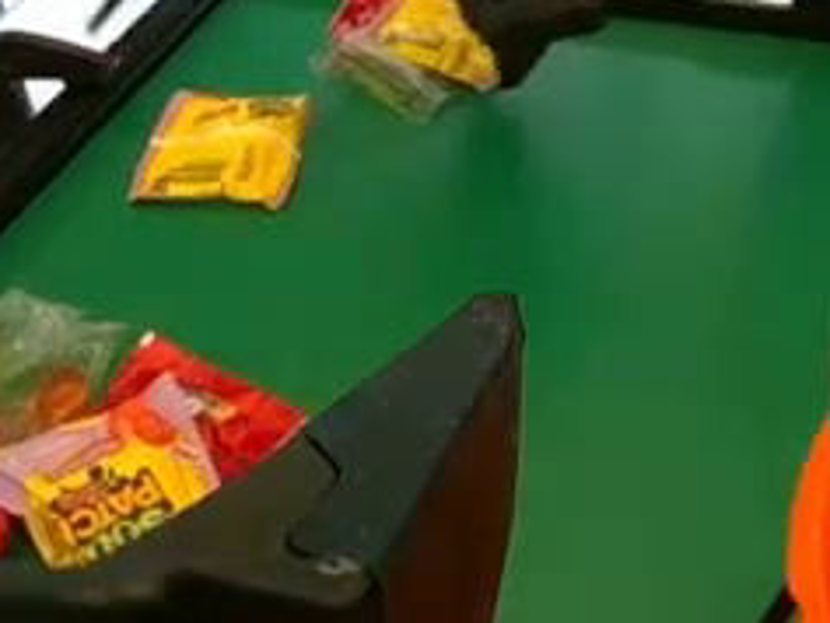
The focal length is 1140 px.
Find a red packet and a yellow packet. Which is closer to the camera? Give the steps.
Red packet: pixel (243, 418), depth ≈ 40.4 cm
Yellow packet: pixel (222, 155), depth ≈ 52.8 cm
Compare the depths: 40.4 < 52.8
Answer: red packet
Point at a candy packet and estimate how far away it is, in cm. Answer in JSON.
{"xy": [5, 383], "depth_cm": 41.5}
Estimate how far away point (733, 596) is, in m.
0.35
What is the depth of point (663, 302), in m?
0.46
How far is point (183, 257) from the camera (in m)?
0.48
